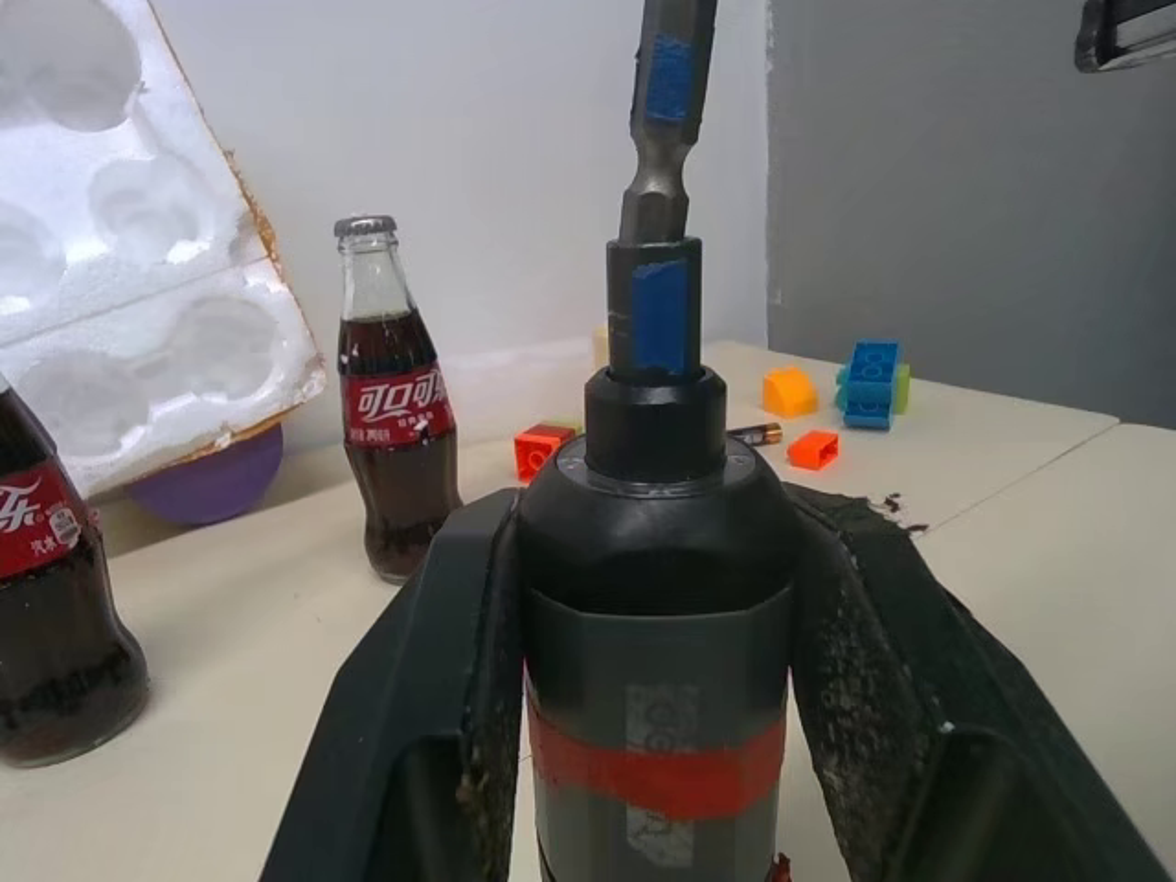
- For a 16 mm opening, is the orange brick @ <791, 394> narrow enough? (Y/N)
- N.
